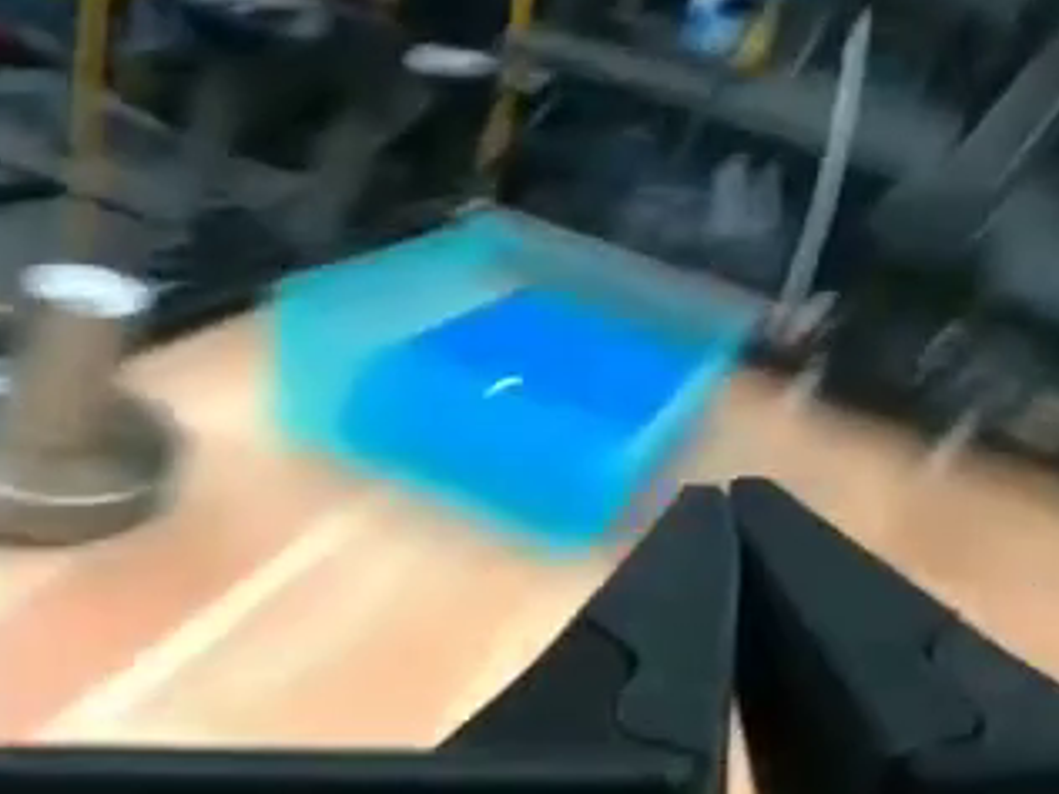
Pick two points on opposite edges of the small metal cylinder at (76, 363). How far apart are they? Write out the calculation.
Actual size ≈ 7.0 cm
Edge pixels: (63, 453), (91, 267)
Size in pixels = √((91 - 63)² + (453 - 267)²) = 188 px
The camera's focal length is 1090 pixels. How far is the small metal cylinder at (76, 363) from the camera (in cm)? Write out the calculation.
Depth = focal length · actual size / size in pixels = 1090 · 7.0 / 188 = 40.6 cm
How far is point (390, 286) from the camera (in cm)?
59.3
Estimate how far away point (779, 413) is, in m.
0.75
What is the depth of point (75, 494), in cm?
39.2
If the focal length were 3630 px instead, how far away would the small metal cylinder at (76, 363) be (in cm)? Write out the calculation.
Depth = focal length · actual size / size in pixels = 3630 · 7.0 / 188 = 135.2 cm
